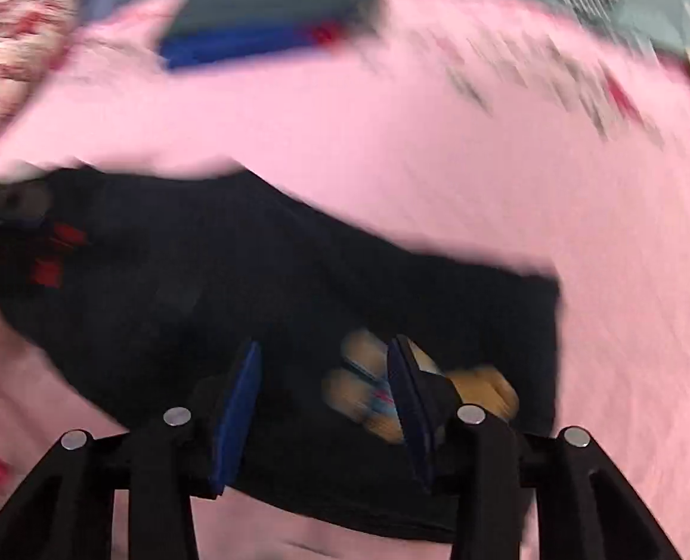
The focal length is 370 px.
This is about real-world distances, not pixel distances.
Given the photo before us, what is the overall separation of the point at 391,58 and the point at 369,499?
0.328 metres

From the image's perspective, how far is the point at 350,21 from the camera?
1.047 ft

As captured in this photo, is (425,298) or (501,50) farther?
(501,50)

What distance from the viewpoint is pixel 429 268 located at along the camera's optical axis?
177 mm

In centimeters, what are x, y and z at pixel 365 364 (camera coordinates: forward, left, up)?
(15.7, -0.9, -3.7)

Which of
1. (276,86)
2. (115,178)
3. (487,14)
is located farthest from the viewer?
(487,14)

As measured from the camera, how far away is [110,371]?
15.9 centimetres

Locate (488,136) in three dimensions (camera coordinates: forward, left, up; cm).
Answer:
(23.2, -10.4, 10.0)

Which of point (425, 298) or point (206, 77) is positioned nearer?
point (425, 298)

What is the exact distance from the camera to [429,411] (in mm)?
83

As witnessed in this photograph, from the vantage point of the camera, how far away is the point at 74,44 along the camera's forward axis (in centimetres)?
38.1

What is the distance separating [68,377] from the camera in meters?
0.157

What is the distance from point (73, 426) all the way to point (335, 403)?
0.143m

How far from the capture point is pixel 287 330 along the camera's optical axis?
6.59 inches

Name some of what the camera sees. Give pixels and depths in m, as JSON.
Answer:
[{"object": "pants", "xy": [271, 294], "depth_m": 0.177}]

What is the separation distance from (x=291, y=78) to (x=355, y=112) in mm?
78

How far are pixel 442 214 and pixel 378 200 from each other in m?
0.038

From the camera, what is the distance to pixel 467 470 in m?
0.067
